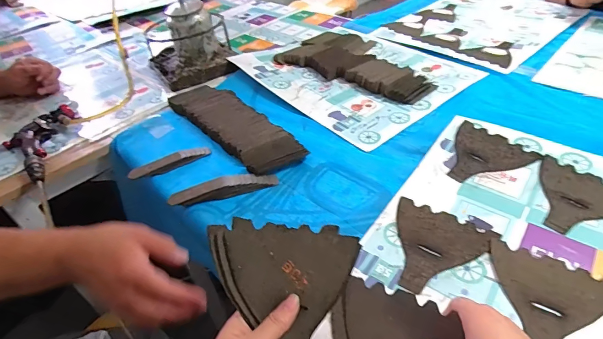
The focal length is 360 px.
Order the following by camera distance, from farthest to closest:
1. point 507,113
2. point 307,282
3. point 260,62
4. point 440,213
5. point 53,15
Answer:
point 53,15, point 260,62, point 507,113, point 440,213, point 307,282

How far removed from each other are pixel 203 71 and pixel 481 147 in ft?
2.013

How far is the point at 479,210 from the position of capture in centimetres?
46.7

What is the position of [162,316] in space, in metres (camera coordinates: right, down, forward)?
(-0.152, 0.161, 0.391)

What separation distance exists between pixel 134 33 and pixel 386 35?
0.765m

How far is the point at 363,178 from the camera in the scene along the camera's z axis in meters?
0.557

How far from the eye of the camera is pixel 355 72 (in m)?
0.768

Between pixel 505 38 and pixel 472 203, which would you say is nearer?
pixel 472 203

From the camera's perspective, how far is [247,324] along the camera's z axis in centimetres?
30.7

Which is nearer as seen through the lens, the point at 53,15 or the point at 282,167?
the point at 282,167

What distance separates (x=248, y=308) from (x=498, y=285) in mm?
272

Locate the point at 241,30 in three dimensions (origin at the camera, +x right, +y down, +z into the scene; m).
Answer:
(-0.182, -0.424, 1.082)

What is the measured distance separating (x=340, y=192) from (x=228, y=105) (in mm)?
292

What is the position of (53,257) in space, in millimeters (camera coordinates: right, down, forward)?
(-265, 94, 379)

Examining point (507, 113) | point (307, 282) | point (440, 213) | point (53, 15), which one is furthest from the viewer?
point (53, 15)

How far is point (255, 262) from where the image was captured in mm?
326

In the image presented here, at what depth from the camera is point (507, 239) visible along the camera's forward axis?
429mm

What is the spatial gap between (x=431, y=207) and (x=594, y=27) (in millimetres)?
792

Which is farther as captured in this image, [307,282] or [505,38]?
[505,38]

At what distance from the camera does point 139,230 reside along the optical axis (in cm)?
40.0

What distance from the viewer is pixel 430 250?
0.425m

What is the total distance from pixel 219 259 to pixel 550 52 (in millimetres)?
861

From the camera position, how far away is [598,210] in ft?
1.470
